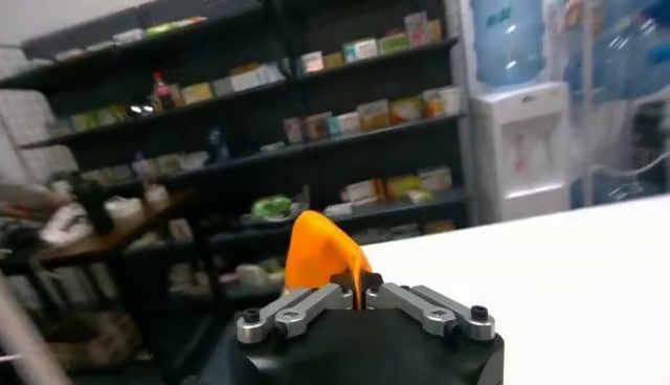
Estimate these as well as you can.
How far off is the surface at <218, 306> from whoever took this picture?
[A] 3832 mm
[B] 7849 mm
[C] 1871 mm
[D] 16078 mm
[C] 1871 mm

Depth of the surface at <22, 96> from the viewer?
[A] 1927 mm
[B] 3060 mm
[A] 1927 mm

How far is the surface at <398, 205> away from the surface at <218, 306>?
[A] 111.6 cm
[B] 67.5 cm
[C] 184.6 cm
[A] 111.6 cm

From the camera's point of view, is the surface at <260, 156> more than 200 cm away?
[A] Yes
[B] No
[B] No

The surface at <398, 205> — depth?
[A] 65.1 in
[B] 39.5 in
[A] 65.1 in

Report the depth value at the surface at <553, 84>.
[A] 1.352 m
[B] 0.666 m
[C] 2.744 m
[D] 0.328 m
[A] 1.352 m

